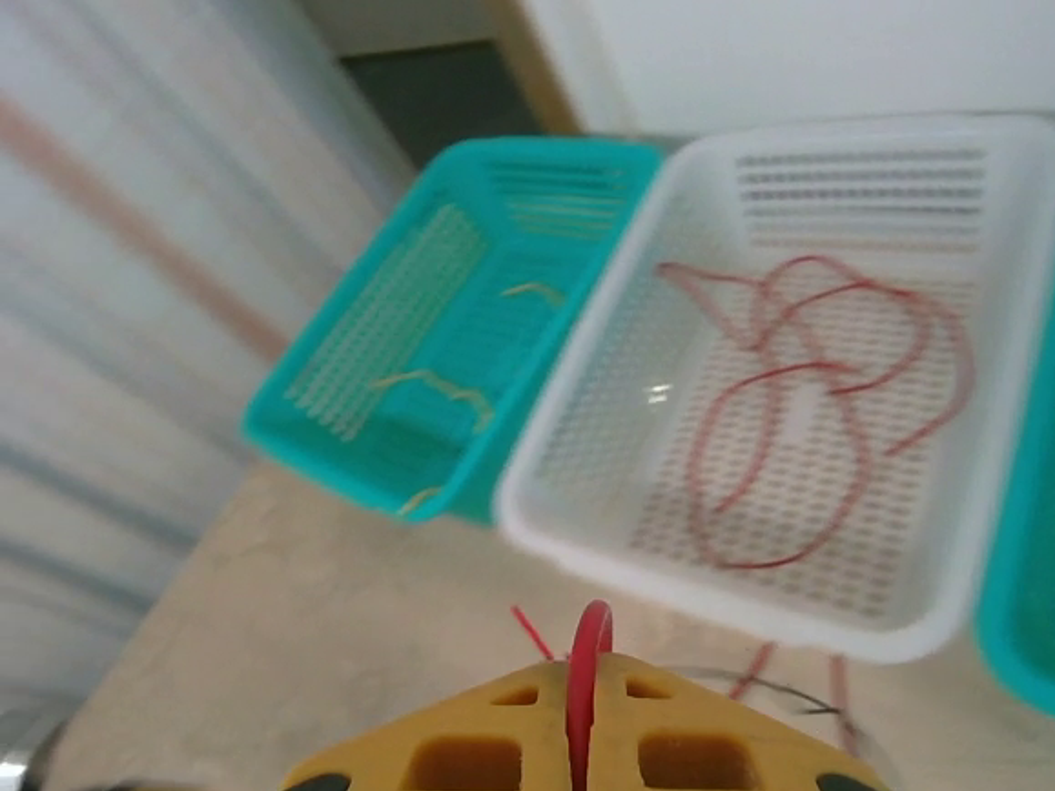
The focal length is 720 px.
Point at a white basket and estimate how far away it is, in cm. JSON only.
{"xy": [944, 208], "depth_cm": 49.2}
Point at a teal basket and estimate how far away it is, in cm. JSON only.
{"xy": [398, 401], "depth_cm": 68.6}
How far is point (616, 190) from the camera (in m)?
0.619
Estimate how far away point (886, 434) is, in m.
0.468
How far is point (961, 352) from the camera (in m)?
0.474
